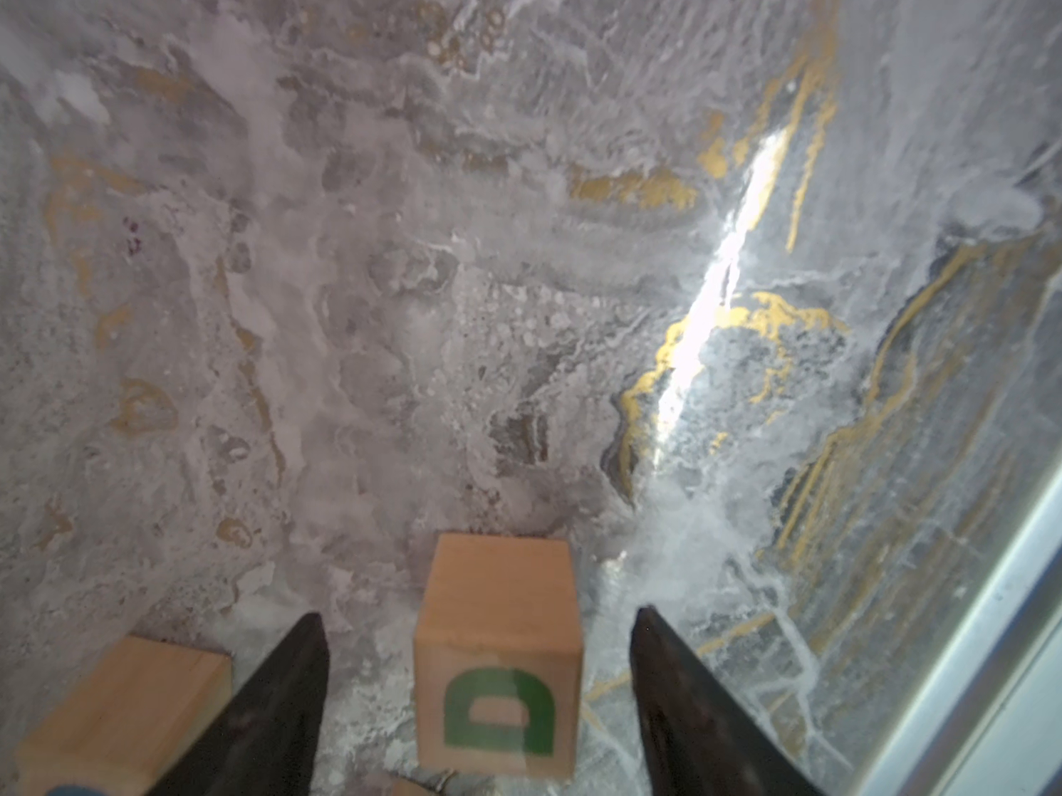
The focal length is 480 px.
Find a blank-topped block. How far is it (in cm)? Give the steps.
Position in the image: (497, 634)
Opposite edges: (414, 649), (581, 660)
Size in the image = √((581 − 414)² + (660 − 649)²) = 167 px
Real size ≈ 2.9 cm
Distance = focal length × real size ÷ size in the image = 480 × 2.9 ÷ 167 = 8.3 cm
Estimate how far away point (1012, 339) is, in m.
0.091
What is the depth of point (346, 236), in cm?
9.7
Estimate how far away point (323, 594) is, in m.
0.119
